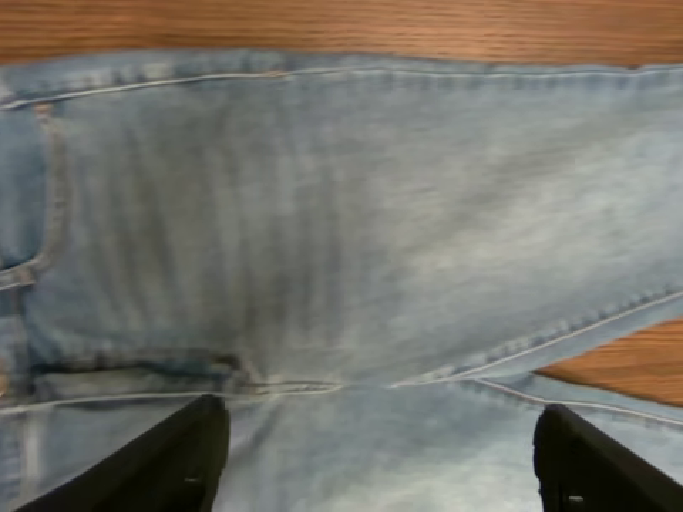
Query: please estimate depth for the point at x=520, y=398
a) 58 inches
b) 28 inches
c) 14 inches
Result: c
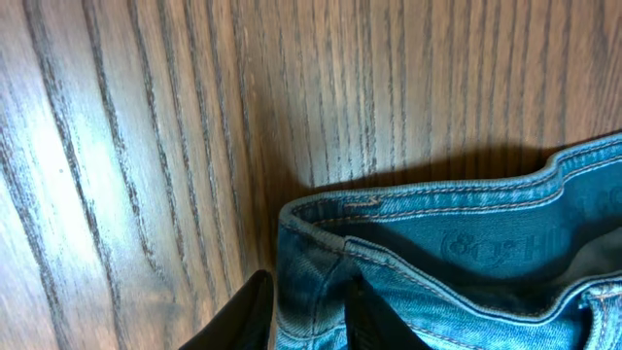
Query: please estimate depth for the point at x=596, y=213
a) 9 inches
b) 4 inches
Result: b
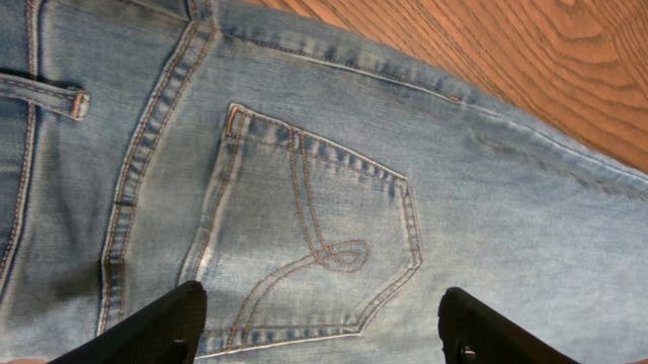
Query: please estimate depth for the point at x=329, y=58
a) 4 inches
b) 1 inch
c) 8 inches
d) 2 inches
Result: c
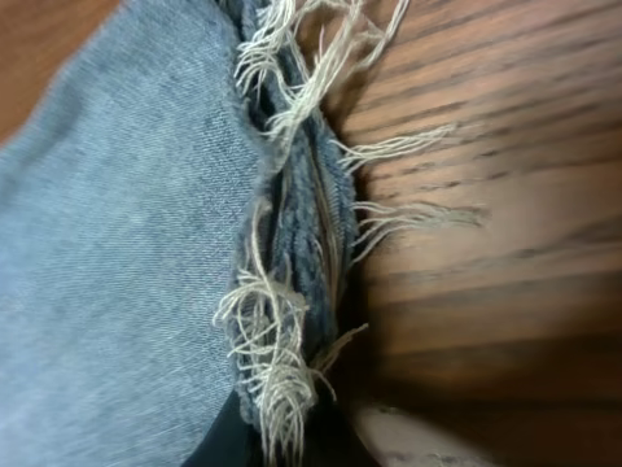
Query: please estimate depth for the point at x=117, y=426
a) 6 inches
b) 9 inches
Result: a
